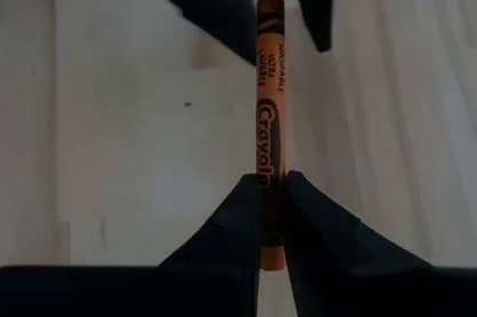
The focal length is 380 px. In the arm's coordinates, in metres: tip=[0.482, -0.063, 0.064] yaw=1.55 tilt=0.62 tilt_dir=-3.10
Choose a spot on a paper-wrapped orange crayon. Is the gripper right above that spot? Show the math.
Paper-wrapped orange crayon: pixel (269, 114)
Where the gripper would land: (263, 203)
Offset right in the image: about 0.000 m
Offset up in the image: about 0.019 m
Image right, in the arm's axes = (cos(yaw), sin(yaw)) = (cos(1.55), sin(1.55)) = (0.021, 1.000)
Image up, in the arm's axes = (-sin(yaw), cos(yaw)) = (-1.000, 0.021)
Move = offset right * image right + offset up * image up = 0.000 * (0.021, 1.000) + 0.019 * (-1.000, 0.021) = (-0.019, 0.000) m
Goal = tip + move = (0.482, -0.063) + (-0.019, 0.000) = (0.463, -0.063) m
Distance to move = sqrt((-0.019)^2 + 0.000^2) = 0.019 m
Lined up (within 0.02 m)? 0.019 < 0.02, so yes
